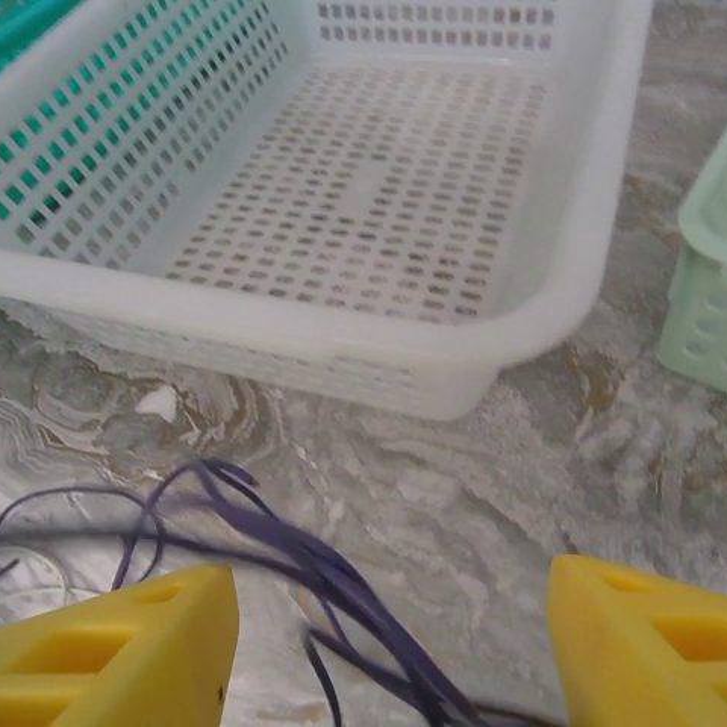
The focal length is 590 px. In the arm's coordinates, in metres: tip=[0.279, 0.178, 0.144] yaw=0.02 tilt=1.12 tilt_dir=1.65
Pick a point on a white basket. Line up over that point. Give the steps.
White basket: pixel (276, 340)
Spot straight below the gripper: (444, 710)
Gap right in the picture ≈ -0.032 m
Gap up in the picture ≈ 0.072 m
Picture right, in the arm's axes = (cos(yaw), sin(yaw)) = (cos(0.02), sin(0.02)) = (1.000, 0.020)
Picture up, in the arm's axes = (-sin(yaw), cos(yaw)) = (-0.020, 1.000)
Move = gap right · picture right + gap up · picture up = -0.032 · (1.000, 0.020) + 0.072 · (-0.020, 1.000) = (-0.033, 0.071) m
Target = tip + move = (0.279, 0.178) + (-0.033, 0.071) = (0.246, 0.249) m
Length of the move = √((-0.033)² + 0.071²) = 0.078 m
Lined up before moving (within 0.02 m)? 0.078 ≥ 0.02, so no
